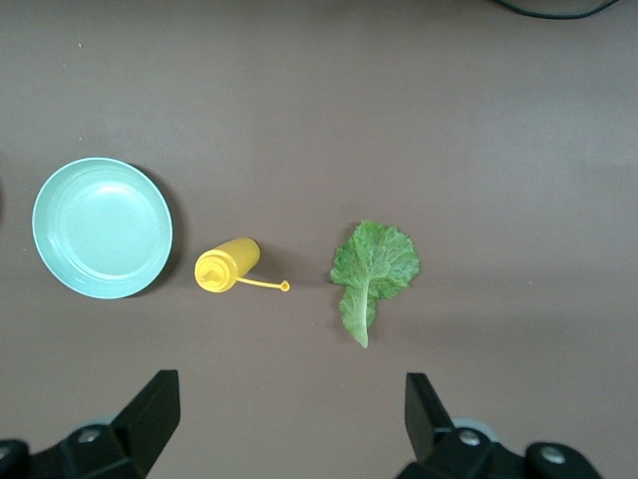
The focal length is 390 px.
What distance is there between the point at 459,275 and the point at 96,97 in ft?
1.886

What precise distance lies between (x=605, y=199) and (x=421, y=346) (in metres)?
0.334

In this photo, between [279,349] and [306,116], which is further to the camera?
[279,349]

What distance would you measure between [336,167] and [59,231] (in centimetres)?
40.9

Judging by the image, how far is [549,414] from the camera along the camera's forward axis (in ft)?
1.910

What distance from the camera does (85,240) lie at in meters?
0.556

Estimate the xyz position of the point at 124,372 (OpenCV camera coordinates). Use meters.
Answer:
(-0.304, 0.202, 0.590)

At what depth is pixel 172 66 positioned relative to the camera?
1.736 feet

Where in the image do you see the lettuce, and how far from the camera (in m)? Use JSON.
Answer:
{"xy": [371, 269], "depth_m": 0.537}

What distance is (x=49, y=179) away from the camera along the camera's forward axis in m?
0.524

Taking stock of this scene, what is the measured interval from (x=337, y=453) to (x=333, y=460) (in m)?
0.014

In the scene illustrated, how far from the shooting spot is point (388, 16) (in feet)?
1.689

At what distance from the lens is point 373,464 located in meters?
0.600

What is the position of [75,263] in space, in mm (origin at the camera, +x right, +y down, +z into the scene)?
(-359, 33, 558)

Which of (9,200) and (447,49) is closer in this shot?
(447,49)

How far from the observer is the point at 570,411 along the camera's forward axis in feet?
1.905

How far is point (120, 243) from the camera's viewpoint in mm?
556
